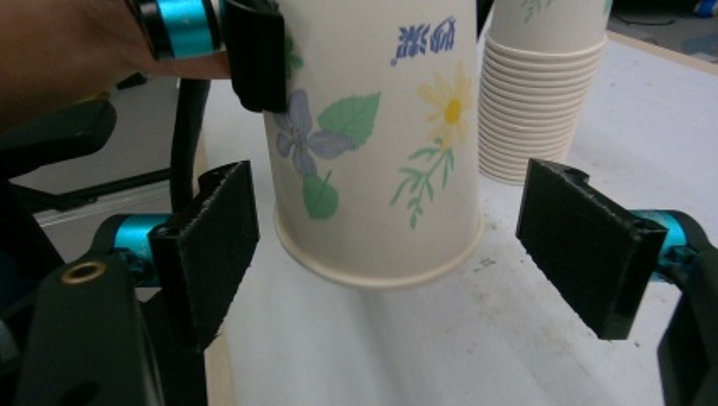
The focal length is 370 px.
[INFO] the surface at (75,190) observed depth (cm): 138.4
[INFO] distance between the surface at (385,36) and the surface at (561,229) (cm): 6.5
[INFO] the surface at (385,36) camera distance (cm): 7.9
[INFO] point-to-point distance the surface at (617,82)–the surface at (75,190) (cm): 167.9
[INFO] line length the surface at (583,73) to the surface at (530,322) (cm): 15.7
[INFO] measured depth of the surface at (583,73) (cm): 22.9
